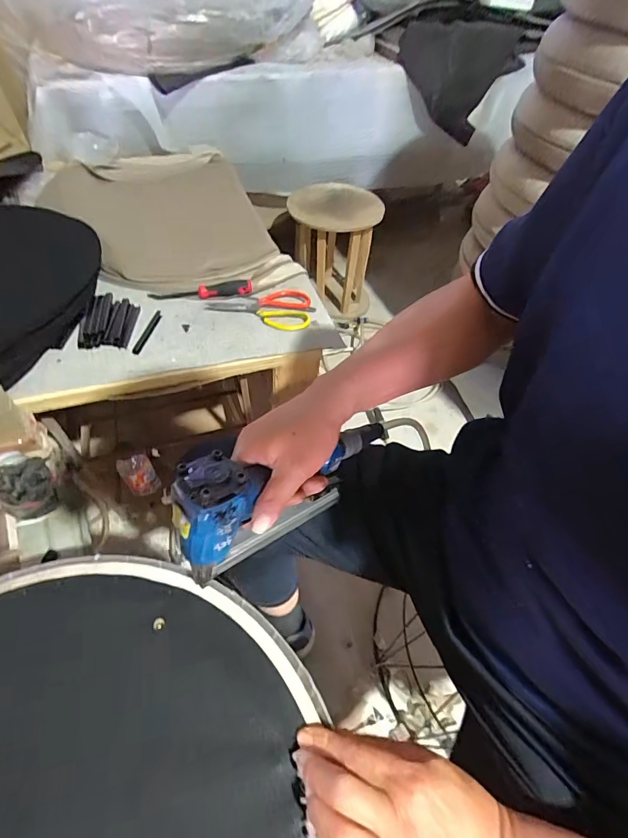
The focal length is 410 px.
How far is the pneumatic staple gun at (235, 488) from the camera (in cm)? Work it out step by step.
Edge pixels: (174, 552), (381, 423)
Actual span ≈ 24.4 cm
Span in the image = √((381 − 174)² + (552 − 423)²) = 244 px
Distance = focal length × actual span ÷ span in the image = 410 × 24.4 ÷ 244 = 41.0 cm
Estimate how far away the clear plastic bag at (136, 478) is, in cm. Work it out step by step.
Edge pixels: (129, 456), (148, 496)
Actual span ≈ 10.5 cm
Span in the image = √((148 − 129)² + (496 − 456)²) = 44 px
Distance = focal length × actual span ÷ span in the image = 410 × 10.5 ÷ 44 = 97.8 cm
